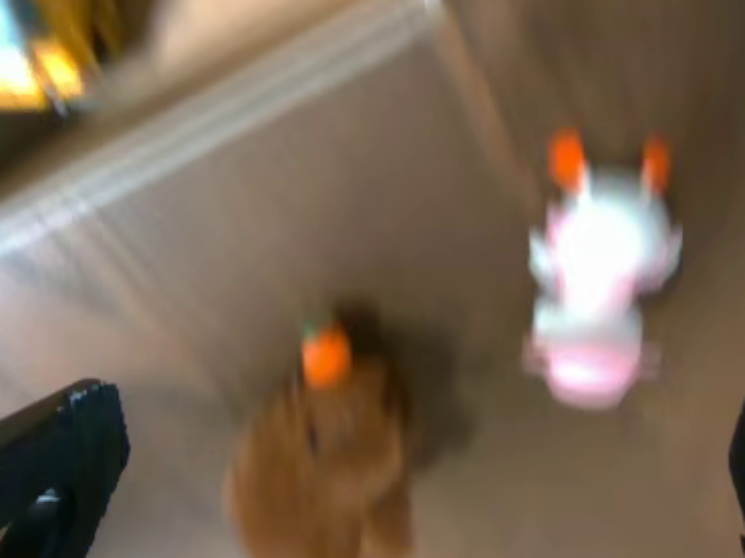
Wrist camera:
Q1. Which of the brown plush or the pink toy does not have the other one to its left, from the camera's view?
Options: the brown plush | the pink toy
A1. the brown plush

Q2. Approaching the brown plush to sweep it over to the pink toy: come at it from the right or left, in camera terms?
Options: left | right
A2. left

Q3. If rows were numbered upward starting from the bottom edge, which of the pink toy or the brown plush would be in a higher-numbered row?
Options: the brown plush | the pink toy
A3. the pink toy

Q4. To drag a selection box from the center of the brown plush to the center of the pink toy in top-origin pixel coordinates, would the y displacement be positive or negative?
Options: negative | positive
A4. negative

